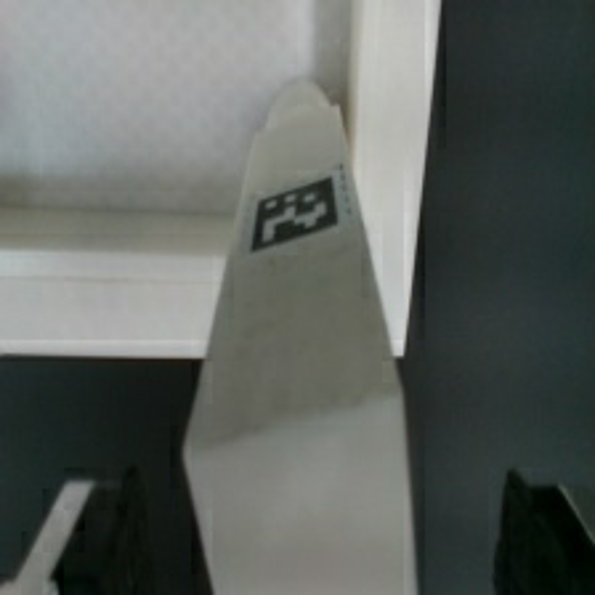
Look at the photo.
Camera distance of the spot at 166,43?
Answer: 17.7cm
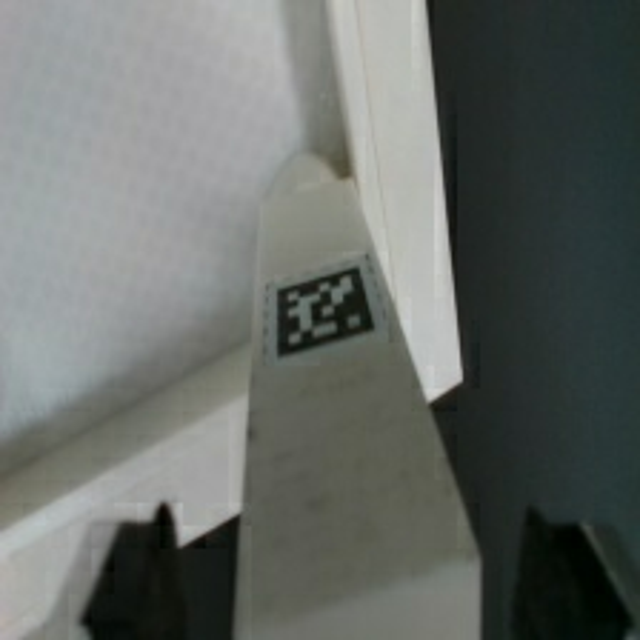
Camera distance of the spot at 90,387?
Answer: 18.4cm
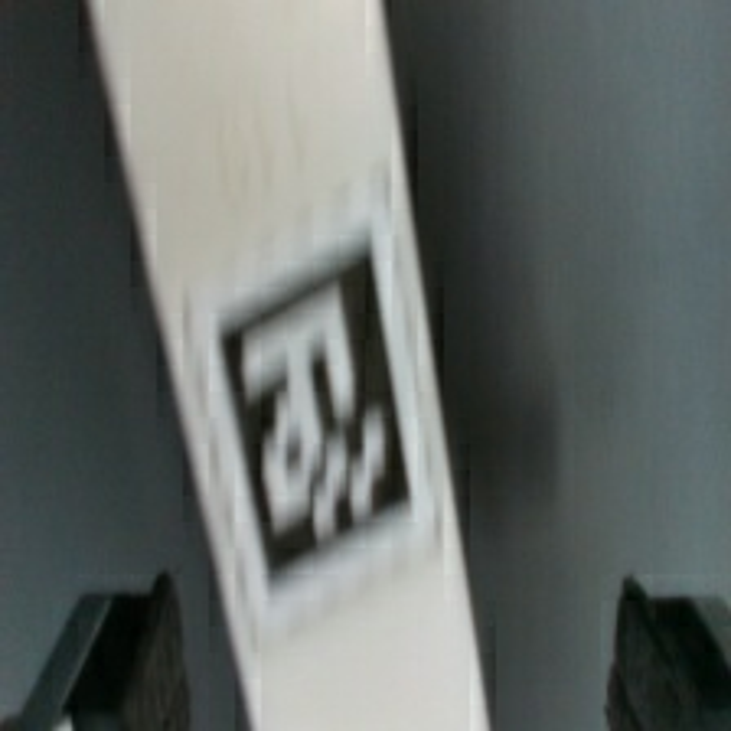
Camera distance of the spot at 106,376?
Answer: 9.6cm
